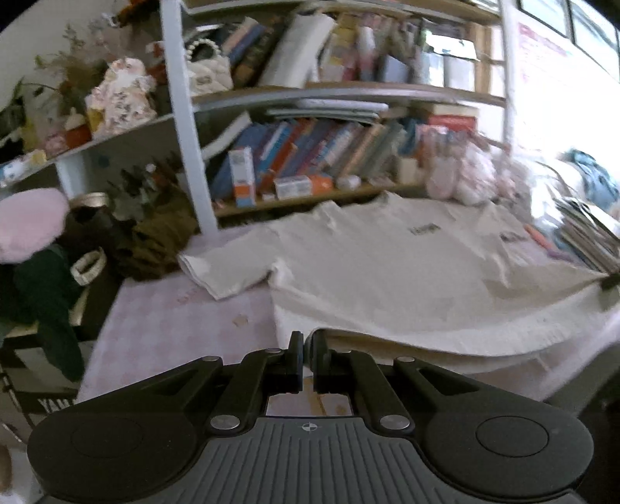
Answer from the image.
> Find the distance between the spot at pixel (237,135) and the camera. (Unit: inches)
25.8 in
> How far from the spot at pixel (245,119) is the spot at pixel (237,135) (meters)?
0.058 m
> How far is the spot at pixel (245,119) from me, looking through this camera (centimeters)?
60.9 cm
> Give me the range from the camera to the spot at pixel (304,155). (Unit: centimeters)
71.3 cm
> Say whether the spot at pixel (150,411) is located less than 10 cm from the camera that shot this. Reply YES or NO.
YES
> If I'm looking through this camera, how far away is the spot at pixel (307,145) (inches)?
27.6 in
